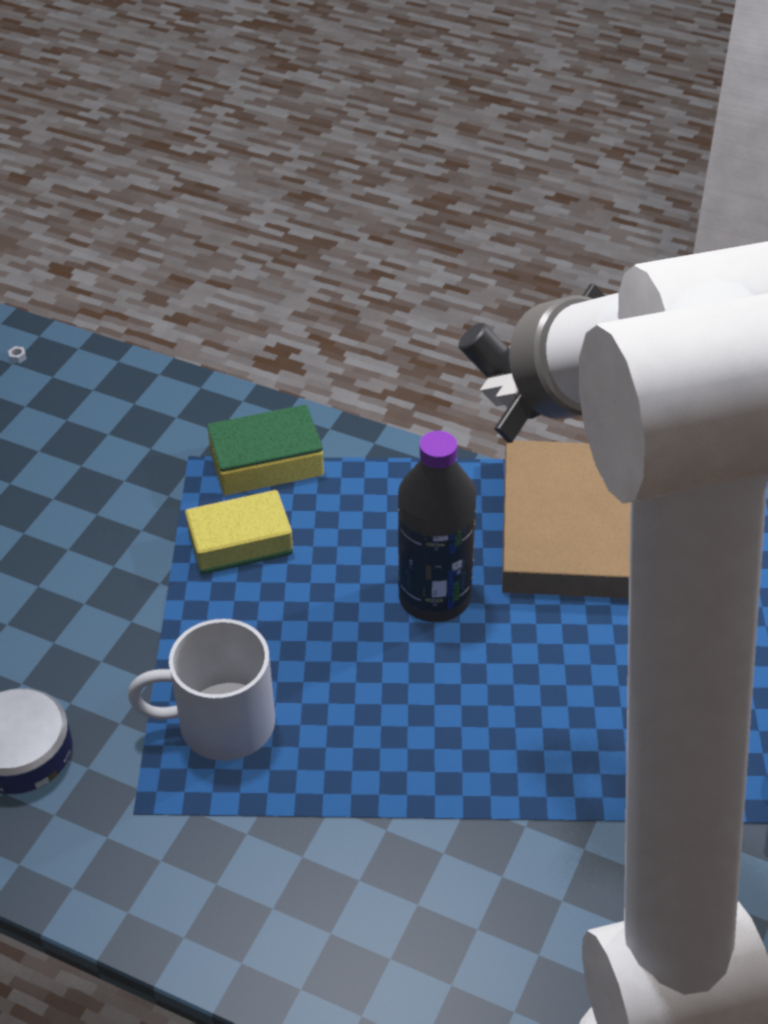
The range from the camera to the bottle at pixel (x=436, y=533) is 1.27 m.
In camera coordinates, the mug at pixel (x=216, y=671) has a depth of 1.29 m.
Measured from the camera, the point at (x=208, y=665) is 1.28 m away.
